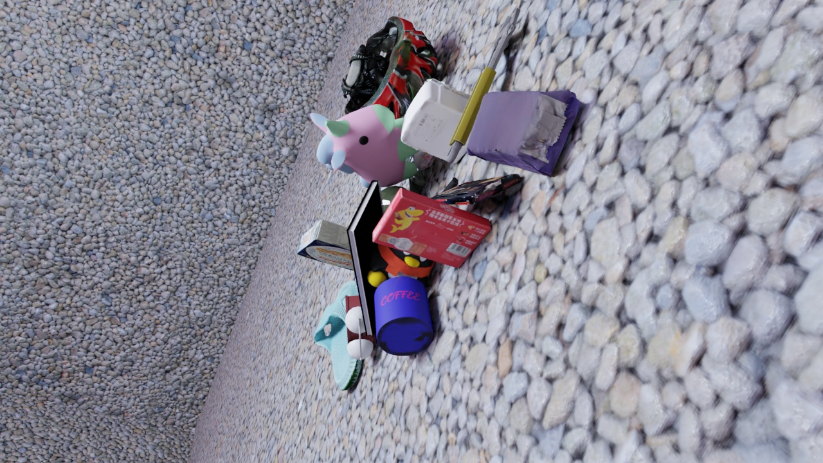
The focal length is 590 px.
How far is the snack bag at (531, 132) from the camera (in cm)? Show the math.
Edge pixels: (470, 132), (570, 132)
True span ≈ 12.5 cm
Span in the image = 570 − 470 = 100 px
Distance from the camera = focal length × true span ÷ span in the image = 590 × 12.5 ÷ 100 = 73.8 cm
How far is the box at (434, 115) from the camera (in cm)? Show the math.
Edge pixels: (445, 83), (418, 150)
True span ≈ 11.6 cm
Span in the image = √((445 − 418)² + (150 − 83)²) = 72 px
Distance from the camera = focal length × true span ÷ span in the image = 590 × 11.6 ÷ 72 = 95.1 cm
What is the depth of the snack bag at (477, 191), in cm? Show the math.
Edge pixels: (436, 194), (519, 189)
True span ≈ 11.2 cm
Span in the image = √((519 − 436)² + (194 − 189)²) = 83 px
Distance from the camera = focal length × true span ÷ span in the image = 590 × 11.2 ÷ 83 = 79.6 cm
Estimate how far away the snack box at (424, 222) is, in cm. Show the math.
Edge pixels: (383, 213), (477, 246)
True span ≈ 13.2 cm
Span in the image = √((477 − 383)² + (246 − 213)²) = 100 px
Distance from the camera = focal length × true span ÷ span in the image = 590 × 13.2 ÷ 100 = 77.9 cm
